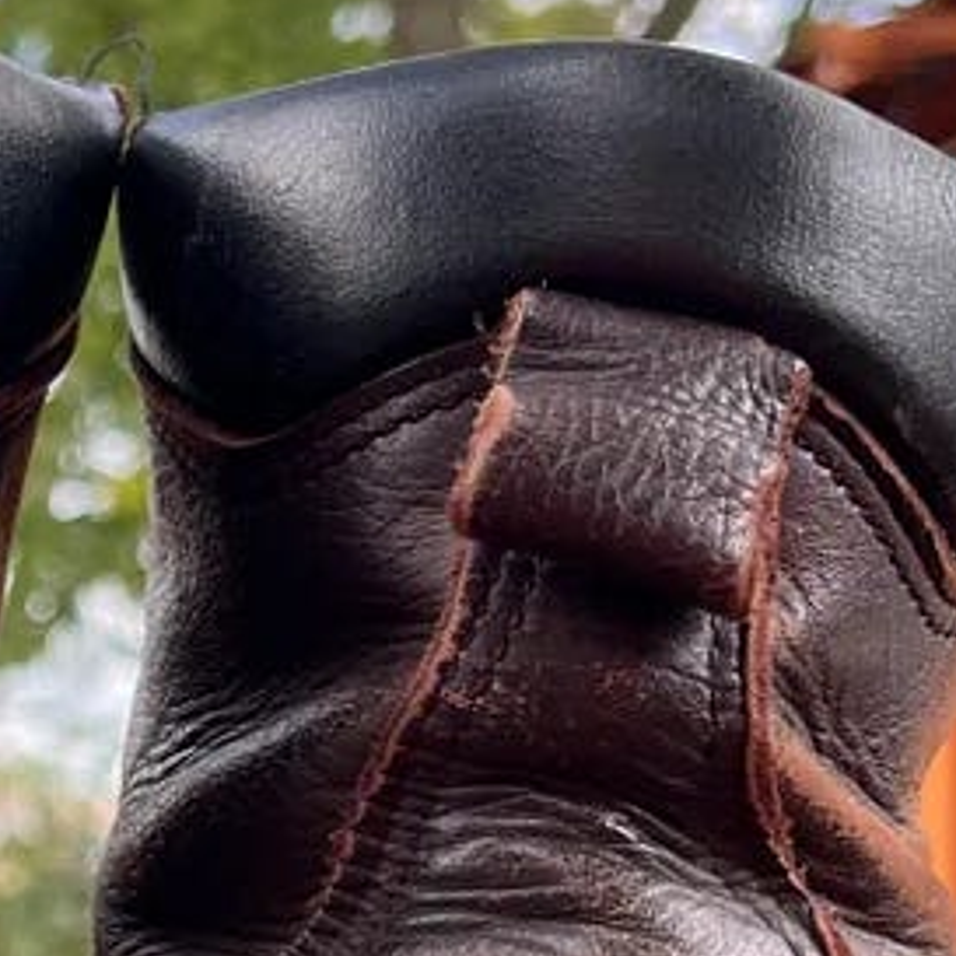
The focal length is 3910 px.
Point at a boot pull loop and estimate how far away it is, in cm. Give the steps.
Position in the image: (632, 446)
Opposite edges: (485, 400), (775, 492)
Span in pixels = √((775 - 485)² + (492 - 400)²) = 304 px
True span ≈ 2.3 cm
Depth = focal length · true span / span in pixels = 3910 · 2.3 / 304 = 29.6 cm
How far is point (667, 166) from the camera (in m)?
0.303
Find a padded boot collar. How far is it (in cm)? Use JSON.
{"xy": [632, 222], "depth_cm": 30.3}
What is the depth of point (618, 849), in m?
0.305
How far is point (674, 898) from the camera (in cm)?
30.5
